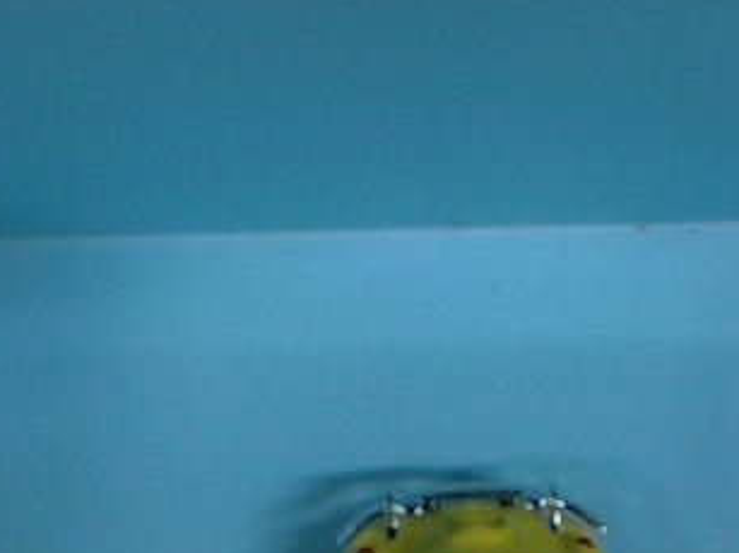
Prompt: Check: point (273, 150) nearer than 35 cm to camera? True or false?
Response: true

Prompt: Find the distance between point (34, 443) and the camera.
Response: 19.1 cm

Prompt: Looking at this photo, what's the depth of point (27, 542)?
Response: 18.8 cm

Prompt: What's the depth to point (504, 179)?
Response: 17.7 cm

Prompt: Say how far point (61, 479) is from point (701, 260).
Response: 11.5 cm

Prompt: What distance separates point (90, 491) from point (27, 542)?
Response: 1.3 cm

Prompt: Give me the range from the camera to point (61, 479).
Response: 19.0 cm

